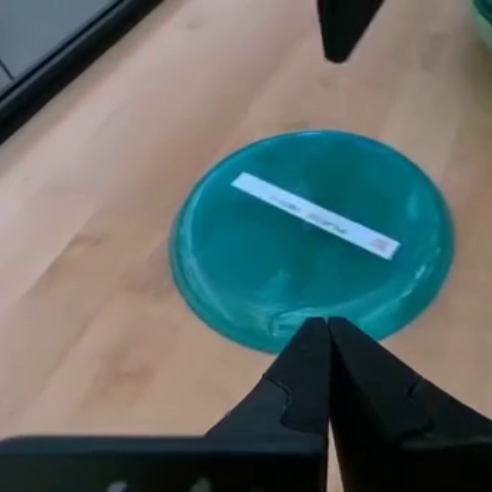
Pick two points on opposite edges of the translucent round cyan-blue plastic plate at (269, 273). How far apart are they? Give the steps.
Physical size ≈ 15.1 cm
Edge pixels: (170, 256), (450, 221)
Size in pixels = √((450 - 170)² + (256 - 221)²) = 282 px
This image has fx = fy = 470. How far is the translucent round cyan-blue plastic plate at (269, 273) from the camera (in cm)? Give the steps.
Distance from the camera = focal length · physical size / size in pixels = 470 · 15.1 / 282 = 25.2 cm
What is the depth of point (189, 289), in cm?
24.1
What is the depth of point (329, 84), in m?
0.337
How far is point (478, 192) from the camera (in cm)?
26.3
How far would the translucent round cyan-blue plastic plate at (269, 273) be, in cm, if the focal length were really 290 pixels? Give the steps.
Distance from the camera = focal length · physical size / size in pixels = 290 · 15.1 / 282 = 15.5 cm
